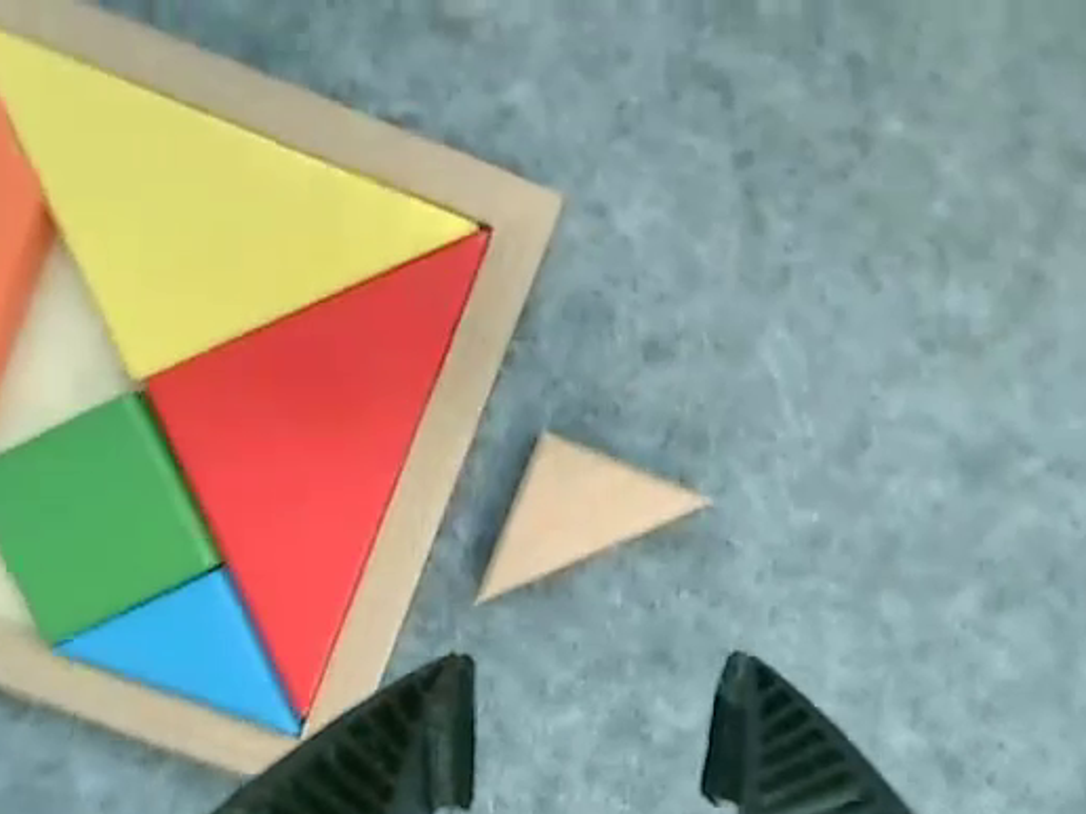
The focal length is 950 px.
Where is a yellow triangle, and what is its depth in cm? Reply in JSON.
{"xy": [205, 230], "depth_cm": 16.9}
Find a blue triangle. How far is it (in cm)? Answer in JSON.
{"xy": [186, 642], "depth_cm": 17.5}
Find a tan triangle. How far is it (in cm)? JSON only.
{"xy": [584, 503], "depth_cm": 17.4}
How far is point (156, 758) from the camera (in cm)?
18.5
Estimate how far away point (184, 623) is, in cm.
17.4
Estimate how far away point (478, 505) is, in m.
0.183
